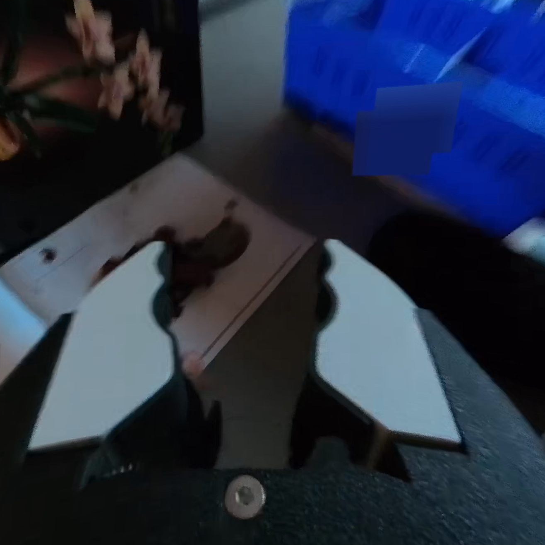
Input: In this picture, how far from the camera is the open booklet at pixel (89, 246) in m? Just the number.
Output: 0.270
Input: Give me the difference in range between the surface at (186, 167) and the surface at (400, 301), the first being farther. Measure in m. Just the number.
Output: 0.234
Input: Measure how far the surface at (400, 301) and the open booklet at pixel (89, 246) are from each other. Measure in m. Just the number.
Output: 0.259
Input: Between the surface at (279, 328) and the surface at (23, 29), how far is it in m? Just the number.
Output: 0.244
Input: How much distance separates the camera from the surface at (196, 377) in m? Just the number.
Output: 0.232
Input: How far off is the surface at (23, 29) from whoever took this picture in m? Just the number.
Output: 0.171
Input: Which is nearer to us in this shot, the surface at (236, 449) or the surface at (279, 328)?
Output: surface at (236, 449)
